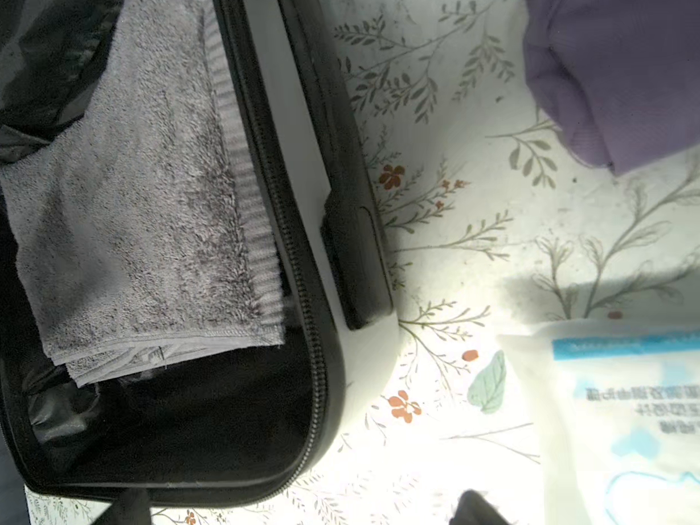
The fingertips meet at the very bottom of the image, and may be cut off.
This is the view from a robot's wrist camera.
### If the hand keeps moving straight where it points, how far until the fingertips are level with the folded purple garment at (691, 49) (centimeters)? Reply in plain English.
The remaining forward travel before the fingers are even with the folded purple garment at (691, 49) is 8.4 centimeters.

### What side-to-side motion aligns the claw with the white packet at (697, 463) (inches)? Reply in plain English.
The side-to-side move that centers the gripper on the white packet at (697, 463) is 5.2 inches to the right.

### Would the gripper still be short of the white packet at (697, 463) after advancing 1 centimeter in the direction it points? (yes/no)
yes

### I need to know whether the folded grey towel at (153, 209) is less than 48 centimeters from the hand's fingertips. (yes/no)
yes

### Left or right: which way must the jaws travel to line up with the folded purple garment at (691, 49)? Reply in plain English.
To bring the tool in line with the folded purple garment at (691, 49), nudge it right.

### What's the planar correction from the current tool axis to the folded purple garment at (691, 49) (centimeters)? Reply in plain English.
In the gripper frame, pointing the fingers straight at the folded purple garment at (691, 49) calls for a shift of 13.1 centimeters to the right and 9.8 centimeters up.

